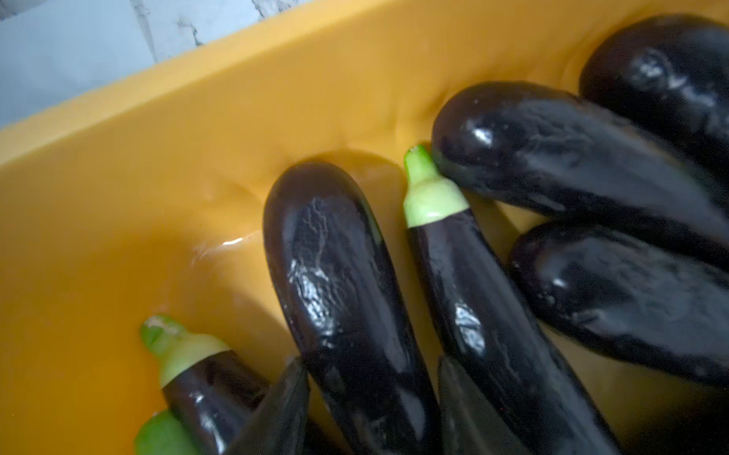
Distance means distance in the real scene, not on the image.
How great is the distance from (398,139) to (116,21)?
16.0 cm

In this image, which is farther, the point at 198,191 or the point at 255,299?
the point at 255,299

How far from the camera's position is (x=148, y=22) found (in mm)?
136

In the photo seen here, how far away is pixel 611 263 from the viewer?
0.09 meters

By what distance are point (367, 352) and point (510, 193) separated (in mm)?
76

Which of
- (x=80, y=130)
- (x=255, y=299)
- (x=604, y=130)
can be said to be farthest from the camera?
(x=255, y=299)

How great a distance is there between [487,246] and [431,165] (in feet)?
0.13

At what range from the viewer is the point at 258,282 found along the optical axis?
4.63 inches

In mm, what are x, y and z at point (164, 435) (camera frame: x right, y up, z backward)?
(-70, -68, -93)

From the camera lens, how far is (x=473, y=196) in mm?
124

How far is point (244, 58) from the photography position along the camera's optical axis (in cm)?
6.3

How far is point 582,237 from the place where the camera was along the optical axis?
9.2 cm

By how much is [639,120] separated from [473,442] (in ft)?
0.42

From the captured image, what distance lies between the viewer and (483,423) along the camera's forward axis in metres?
0.07

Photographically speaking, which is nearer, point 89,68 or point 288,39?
point 288,39

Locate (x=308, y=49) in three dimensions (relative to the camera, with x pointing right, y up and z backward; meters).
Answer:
(-0.014, 0.043, -0.067)

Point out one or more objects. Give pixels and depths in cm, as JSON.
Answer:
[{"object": "yellow bin", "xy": [152, 174], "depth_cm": 7.9}]

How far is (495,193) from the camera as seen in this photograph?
10.3 cm
